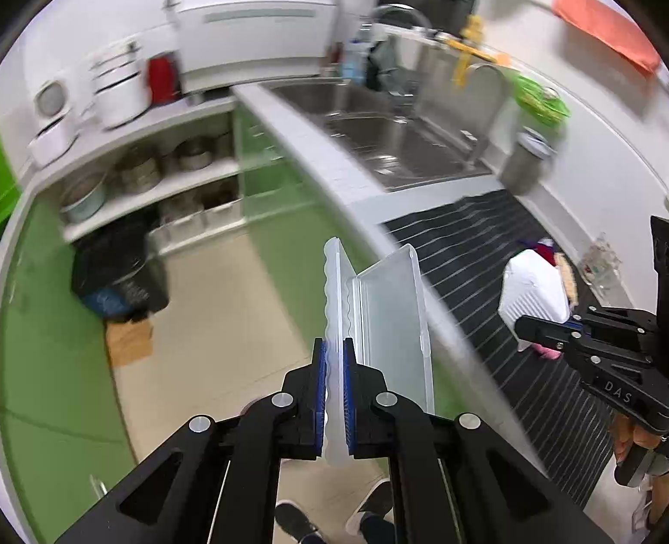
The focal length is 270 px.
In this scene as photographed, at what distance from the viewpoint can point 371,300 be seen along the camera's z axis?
0.457 feet

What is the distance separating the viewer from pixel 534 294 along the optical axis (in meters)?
0.16

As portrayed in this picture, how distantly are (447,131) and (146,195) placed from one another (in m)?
1.23

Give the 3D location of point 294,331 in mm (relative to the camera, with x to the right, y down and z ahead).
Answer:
(-175, 261, 1133)

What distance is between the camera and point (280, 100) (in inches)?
26.42

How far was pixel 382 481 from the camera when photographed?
0.78m

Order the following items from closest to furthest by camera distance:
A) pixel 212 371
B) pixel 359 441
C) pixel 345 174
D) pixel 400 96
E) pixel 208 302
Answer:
pixel 359 441
pixel 345 174
pixel 400 96
pixel 212 371
pixel 208 302

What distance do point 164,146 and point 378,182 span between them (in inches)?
46.65

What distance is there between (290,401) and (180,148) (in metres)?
1.37

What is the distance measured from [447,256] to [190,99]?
1.04 m

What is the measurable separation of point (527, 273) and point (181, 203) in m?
1.44

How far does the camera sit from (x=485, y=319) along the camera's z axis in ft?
1.03

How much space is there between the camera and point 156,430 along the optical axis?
766mm

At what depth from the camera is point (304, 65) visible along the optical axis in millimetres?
823

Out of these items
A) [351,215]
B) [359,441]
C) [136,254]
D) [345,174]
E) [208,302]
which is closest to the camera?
[359,441]

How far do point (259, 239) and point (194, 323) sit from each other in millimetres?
493

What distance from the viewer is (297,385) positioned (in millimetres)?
87

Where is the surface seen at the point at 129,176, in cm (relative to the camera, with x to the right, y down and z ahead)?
(-89.9, -43.2, 85.3)

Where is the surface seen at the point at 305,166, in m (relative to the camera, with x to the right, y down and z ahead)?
(-0.054, -0.196, 0.464)

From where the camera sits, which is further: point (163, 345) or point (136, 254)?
point (163, 345)

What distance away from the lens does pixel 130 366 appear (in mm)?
891

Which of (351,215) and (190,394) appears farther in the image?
(190,394)

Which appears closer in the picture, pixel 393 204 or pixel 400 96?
pixel 393 204
